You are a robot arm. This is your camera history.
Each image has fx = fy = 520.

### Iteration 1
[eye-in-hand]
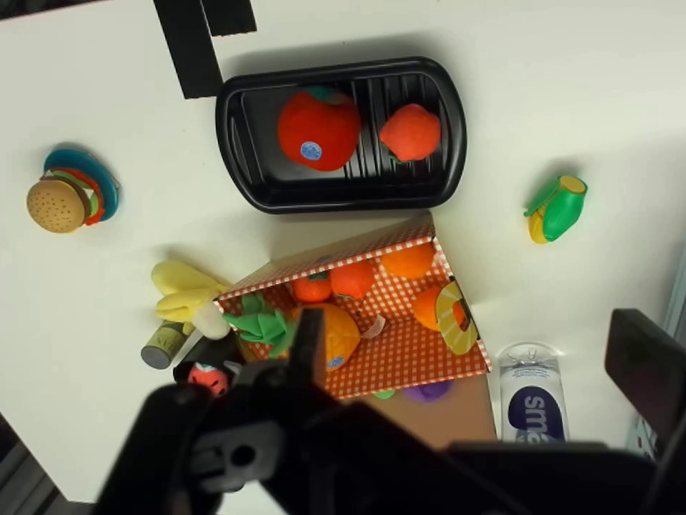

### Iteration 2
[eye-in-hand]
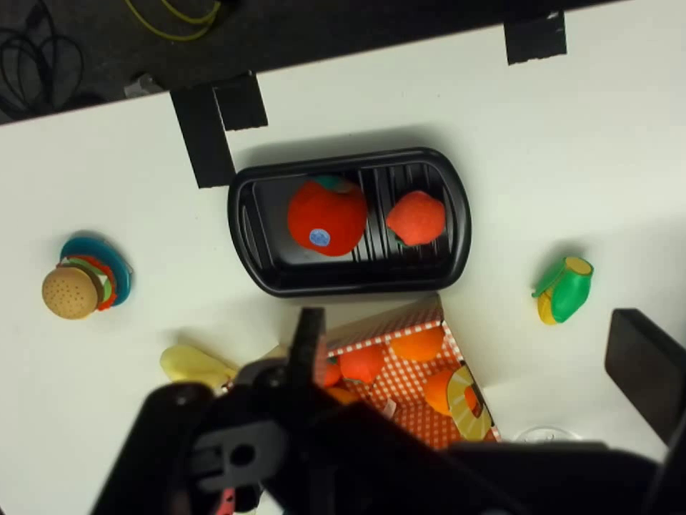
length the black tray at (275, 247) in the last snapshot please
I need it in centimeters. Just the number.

26

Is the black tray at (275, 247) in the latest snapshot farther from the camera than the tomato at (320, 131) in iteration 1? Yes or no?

Yes.

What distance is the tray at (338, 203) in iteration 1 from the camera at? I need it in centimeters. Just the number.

57

